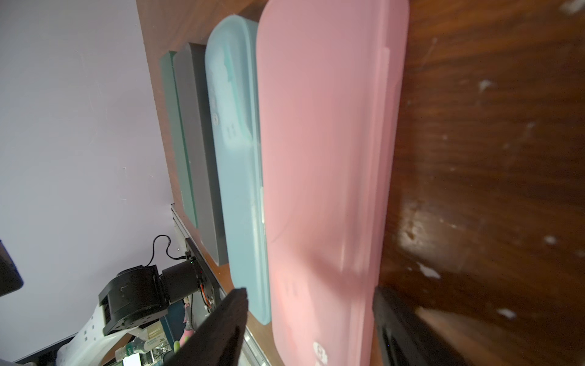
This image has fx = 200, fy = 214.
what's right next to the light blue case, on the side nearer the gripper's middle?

a pink case with rounded corners sits right beside it.

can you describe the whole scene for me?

a row of flat, rounded items in pink, light blue, grey and green lies on a shiny brown wooden surface. two dark gripper fingers poke in from the bottom edge. off to the left there's a pale wall and some black robotic-looking hardware with a cable.

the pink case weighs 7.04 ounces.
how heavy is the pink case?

the pink case weighs 7.04 ounces.

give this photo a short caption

colorful flat cases on a wooden table

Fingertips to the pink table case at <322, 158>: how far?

approx. 0.062 m

